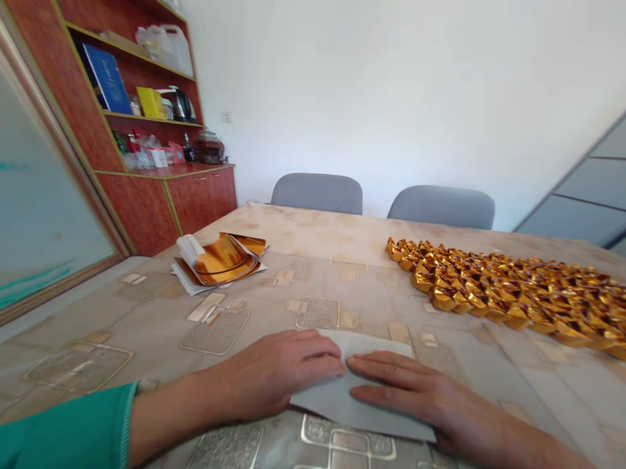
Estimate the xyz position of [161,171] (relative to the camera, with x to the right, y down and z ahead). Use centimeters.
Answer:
(-99.7, -55.0, 132.9)

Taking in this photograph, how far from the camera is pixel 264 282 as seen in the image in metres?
0.40

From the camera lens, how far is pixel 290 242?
56.5 centimetres

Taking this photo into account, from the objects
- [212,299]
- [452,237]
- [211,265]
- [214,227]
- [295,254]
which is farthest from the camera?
[452,237]

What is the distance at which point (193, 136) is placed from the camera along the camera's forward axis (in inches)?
60.94

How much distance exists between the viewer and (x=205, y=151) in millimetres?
1507

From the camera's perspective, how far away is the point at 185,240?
0.43 metres

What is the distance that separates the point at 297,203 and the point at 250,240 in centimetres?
42.7

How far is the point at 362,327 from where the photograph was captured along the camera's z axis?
0.32 meters

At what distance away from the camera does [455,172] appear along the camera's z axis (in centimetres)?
152.1

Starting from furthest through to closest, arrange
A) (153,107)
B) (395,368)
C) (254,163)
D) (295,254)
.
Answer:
(254,163)
(153,107)
(295,254)
(395,368)

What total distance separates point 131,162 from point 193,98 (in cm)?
77.9

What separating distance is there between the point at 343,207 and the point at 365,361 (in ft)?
2.36

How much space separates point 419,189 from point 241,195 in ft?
5.17

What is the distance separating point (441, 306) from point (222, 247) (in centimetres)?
45.5

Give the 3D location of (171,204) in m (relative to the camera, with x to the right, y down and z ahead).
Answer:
(-0.826, -0.235, 1.187)

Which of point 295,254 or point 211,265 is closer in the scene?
point 211,265

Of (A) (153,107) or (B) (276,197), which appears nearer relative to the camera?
(B) (276,197)

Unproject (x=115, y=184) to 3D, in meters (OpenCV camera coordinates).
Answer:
(-1.142, -0.387, 1.171)

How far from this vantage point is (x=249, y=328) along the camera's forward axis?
0.993 feet

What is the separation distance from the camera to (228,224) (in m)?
0.65

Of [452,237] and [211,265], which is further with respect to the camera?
[452,237]

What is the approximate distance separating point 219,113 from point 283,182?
126.6cm
